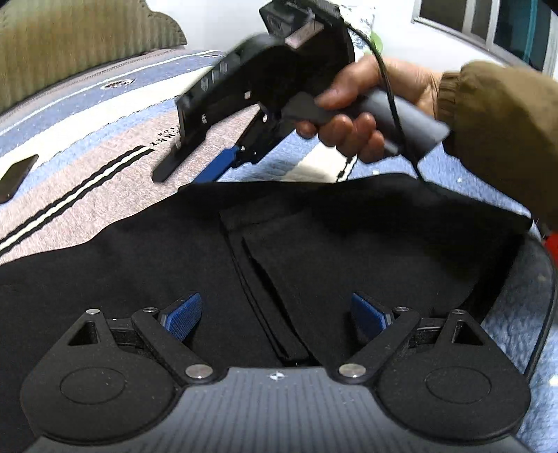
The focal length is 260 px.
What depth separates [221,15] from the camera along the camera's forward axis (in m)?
1.606

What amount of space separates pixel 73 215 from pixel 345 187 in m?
0.286

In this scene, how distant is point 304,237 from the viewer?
20.1 centimetres

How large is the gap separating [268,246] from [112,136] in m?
0.361

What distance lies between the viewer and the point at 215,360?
0.121 m

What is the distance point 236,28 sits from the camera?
64.98 inches

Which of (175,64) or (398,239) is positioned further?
(175,64)

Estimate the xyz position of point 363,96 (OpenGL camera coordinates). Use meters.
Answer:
(0.059, 0.092, -0.153)

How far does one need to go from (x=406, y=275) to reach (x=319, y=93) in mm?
143

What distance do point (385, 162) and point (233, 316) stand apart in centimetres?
30.2

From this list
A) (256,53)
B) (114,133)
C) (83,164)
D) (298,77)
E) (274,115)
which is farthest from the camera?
(114,133)

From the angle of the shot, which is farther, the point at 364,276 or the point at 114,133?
the point at 114,133

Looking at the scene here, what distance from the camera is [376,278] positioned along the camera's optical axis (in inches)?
6.76

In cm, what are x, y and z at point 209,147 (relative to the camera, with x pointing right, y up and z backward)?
(-9.1, 11.5, -33.3)

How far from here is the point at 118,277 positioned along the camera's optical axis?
6.20 inches

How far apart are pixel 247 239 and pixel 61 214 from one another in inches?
8.51

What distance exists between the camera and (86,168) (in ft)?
0.926

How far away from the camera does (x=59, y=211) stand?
0.709ft

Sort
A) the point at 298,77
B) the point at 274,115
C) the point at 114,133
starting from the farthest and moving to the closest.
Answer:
the point at 114,133 > the point at 274,115 > the point at 298,77

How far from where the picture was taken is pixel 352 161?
327mm

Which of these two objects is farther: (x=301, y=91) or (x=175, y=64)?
(x=175, y=64)

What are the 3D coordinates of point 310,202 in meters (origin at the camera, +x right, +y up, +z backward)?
(0.031, 0.026, -0.229)

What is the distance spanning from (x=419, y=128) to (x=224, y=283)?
6.44 inches
